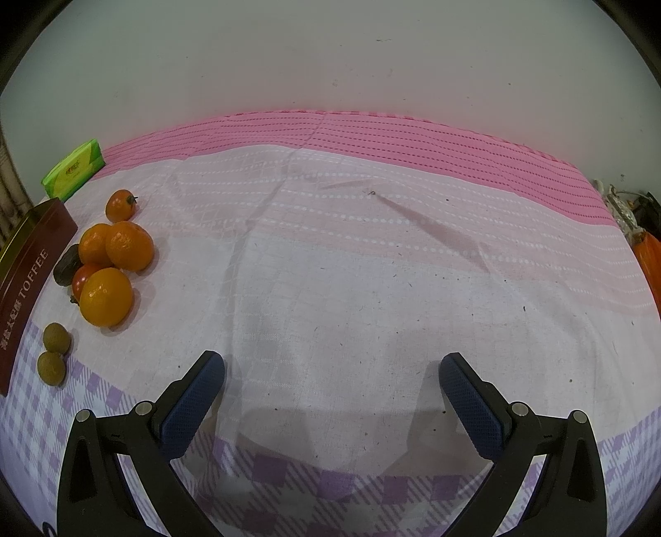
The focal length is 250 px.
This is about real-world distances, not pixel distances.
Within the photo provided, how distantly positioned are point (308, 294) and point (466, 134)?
1.080ft

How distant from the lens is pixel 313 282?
0.449 feet

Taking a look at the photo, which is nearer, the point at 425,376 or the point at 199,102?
the point at 425,376

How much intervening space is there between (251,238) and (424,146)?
8.72 inches

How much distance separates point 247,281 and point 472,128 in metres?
0.380

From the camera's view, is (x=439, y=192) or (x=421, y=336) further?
(x=439, y=192)

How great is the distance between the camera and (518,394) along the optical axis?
0.315 ft

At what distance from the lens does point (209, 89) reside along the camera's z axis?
292 mm

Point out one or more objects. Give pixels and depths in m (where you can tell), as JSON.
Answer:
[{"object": "checked tablecloth", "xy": [372, 269], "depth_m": 0.142}, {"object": "tin", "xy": [25, 269]}]

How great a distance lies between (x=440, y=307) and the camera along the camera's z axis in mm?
128

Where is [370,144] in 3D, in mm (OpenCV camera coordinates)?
(43, -146, 246)

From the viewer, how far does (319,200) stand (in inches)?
6.96

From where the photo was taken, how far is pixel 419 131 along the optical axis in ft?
0.898

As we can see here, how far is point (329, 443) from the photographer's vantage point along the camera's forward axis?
0.089 metres

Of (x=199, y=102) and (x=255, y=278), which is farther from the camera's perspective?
(x=199, y=102)

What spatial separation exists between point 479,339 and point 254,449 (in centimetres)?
12.1

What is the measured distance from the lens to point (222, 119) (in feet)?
1.043

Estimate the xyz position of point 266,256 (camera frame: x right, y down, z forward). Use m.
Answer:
(-0.038, -0.014, 0.147)
